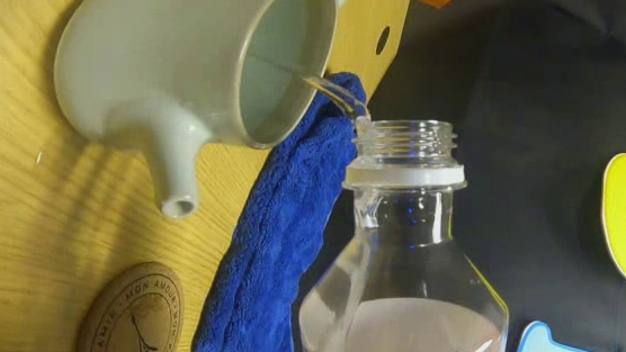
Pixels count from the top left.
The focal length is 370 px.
the point at (526, 321) distance from lens: 415 mm
the point at (624, 259) → the point at (568, 158) length: 235 mm
farther from camera (the point at (624, 259) vs the point at (503, 23)): the point at (503, 23)
viewer distance to the point at (533, 99): 600 mm
the point at (495, 21) z-depth: 708 mm
